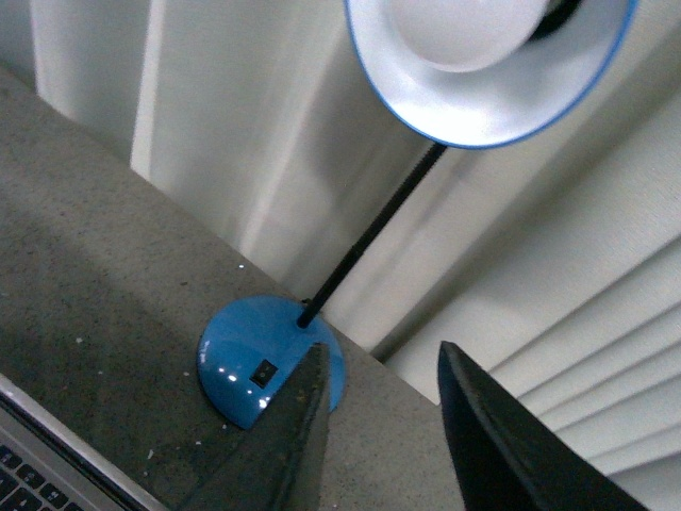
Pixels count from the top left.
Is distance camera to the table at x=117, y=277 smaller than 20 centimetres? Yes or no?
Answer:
no
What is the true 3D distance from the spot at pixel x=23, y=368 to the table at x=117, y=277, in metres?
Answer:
Approximately 0.107 metres.
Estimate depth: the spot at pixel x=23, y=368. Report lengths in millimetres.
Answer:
The depth is 304 millimetres.
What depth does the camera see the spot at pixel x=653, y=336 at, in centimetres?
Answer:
I'd say 29.9 centimetres.
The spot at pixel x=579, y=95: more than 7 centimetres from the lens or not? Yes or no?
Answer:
yes
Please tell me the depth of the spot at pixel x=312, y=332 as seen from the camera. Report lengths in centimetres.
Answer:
That's 41.4 centimetres.
